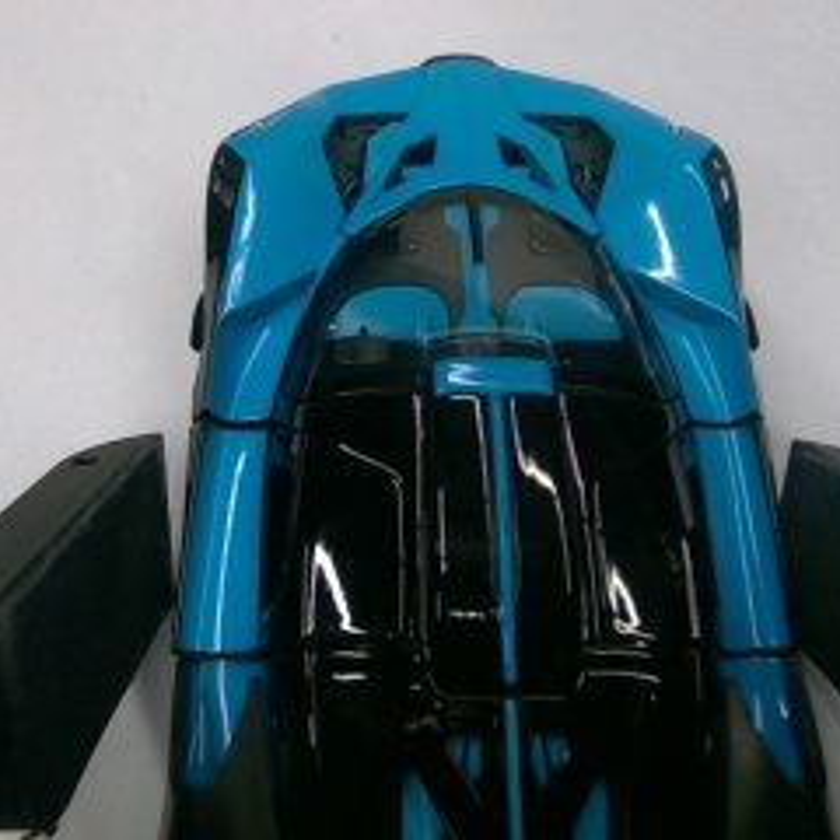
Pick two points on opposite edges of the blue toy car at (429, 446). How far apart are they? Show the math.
True size ≈ 5.7 cm
Opposite edges: (192, 445), (763, 448)
Apparent size = √((763 - 192)² + (448 - 445)²) = 571 px
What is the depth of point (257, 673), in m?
0.069
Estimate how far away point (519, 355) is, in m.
0.075
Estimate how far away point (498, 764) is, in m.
0.065
